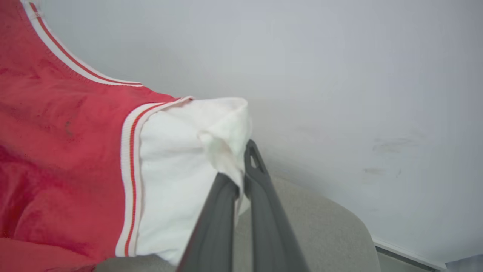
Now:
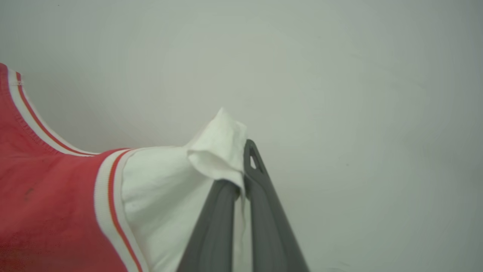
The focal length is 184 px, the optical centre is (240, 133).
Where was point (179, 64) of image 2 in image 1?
out of view
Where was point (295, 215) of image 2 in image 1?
[364, 80]
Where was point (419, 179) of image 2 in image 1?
out of view
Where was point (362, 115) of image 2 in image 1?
out of view
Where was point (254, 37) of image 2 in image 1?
out of view
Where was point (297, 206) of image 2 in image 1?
[369, 68]
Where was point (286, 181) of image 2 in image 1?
[362, 36]
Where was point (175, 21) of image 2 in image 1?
out of view
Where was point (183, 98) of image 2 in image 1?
out of view
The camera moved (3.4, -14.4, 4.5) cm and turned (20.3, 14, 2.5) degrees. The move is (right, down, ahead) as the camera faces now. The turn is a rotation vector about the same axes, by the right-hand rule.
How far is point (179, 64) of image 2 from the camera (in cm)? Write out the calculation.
In image 1: out of view, so can't triangulate
Depth ~ 30.2 cm
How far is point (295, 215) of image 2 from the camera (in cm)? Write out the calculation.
In image 1: (364, 80)
Lens distortion: small
Corrected for the turn = (364, 80) rotated by (-20.3, -14, -2.5) degrees = (303, 145)
Shift in y = 145 - 215 = -70 px
Pixels from centre = 145 - 133 = 12 px
Depth = (focal length * move down - pixels from centre * move ahead) / shift = (184 * (-14.4) - 12 * 4.5) / (-70) = (-2649.6 - 54) / (-70) = -2703.6 / (-70) = 38.6 cm
